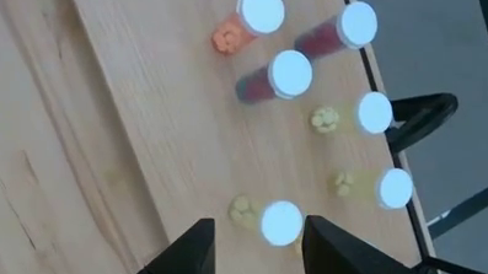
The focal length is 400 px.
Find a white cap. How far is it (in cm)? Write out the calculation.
Pixel: (283, 218)
Edges: (282, 200), (282, 246)
Size in pixels = 246 - 200 = 46 px
Actual size ~ 2.6 cm
Depth = focal length * actual size / size in pixels = 400 * 2.6 / 46 = 22.6 cm
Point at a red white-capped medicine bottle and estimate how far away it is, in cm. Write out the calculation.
Pixel: (280, 80)
Edges: (265, 66), (287, 99)
Size in pixels = sqrt((287 - 265)**2 + (99 - 66)**2) = 40 px
Actual size ~ 2.3 cm
Depth = focal length * actual size / size in pixels = 400 * 2.3 / 40 = 23.0 cm
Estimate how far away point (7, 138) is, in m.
0.278
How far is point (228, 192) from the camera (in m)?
0.286
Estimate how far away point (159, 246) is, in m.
0.316
